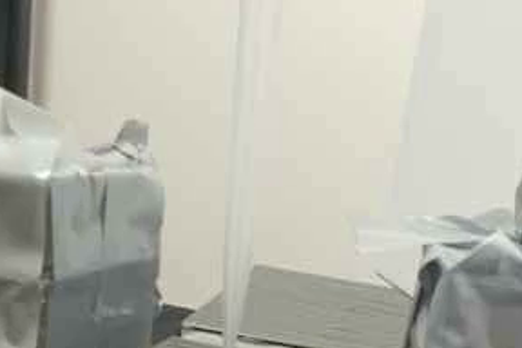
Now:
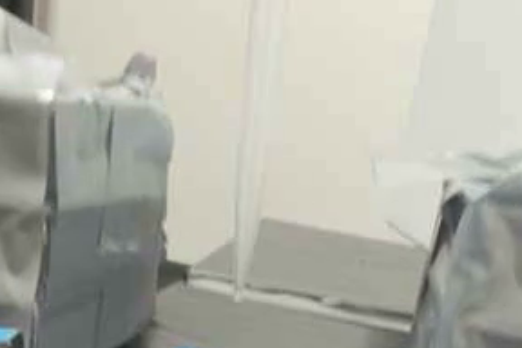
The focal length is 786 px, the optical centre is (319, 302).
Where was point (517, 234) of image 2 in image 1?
[489, 302]
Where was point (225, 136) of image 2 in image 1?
[218, 183]
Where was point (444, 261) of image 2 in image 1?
[423, 324]
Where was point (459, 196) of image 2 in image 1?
[436, 262]
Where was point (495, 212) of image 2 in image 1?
[468, 282]
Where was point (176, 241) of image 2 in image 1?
[171, 286]
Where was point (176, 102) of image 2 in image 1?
[170, 150]
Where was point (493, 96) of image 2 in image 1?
[472, 156]
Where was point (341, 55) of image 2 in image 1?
[330, 102]
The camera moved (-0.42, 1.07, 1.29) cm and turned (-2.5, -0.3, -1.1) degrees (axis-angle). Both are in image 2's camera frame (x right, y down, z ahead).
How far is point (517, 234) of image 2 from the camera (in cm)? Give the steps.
Match in image 1: (489, 302)
Lens distortion: small
Without the rotation = (489, 302) rotated by (2.5, 0.3, 1.1) degrees = (494, 271)
Shift in y = 271 - 234 = 37 px
Pixels from centre = 271 - 302 = -31 px
Depth = (focal length * move down - pixels from centre * move ahead) / shift = (786 * 1.07 - (-31) * 1.29) / 37 = (841.02 - (-39.99)) / 37 = 881.01 / 37 = 23.8 cm
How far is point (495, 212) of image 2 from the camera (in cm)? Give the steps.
Match in image 1: (468, 282)
Lens distortion: small
Without the rotation = (468, 282) rotated by (2.5, 0.3, 1.1) degrees = (473, 251)
Shift in y = 251 - 212 = 39 px
Pixels from centre = 251 - 302 = -51 px
Depth = (focal length * move down - pixels from centre * move ahead) / shift = (786 * 1.07 - (-51) * 1.29) / 39 = (841.02 - (-65.79)) / 39 = 906.81 / 39 = 23.3 cm
